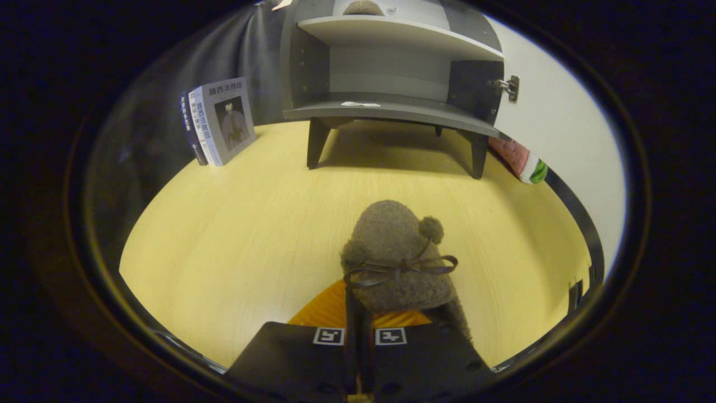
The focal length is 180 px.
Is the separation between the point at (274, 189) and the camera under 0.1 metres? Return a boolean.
False

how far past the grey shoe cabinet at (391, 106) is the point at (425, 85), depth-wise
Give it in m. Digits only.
0.155

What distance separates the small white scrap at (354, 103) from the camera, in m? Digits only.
0.241

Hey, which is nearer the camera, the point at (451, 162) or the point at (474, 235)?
point at (474, 235)

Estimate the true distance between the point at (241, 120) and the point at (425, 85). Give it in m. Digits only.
0.523

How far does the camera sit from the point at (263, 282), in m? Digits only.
0.173

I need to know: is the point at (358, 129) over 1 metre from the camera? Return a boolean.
False

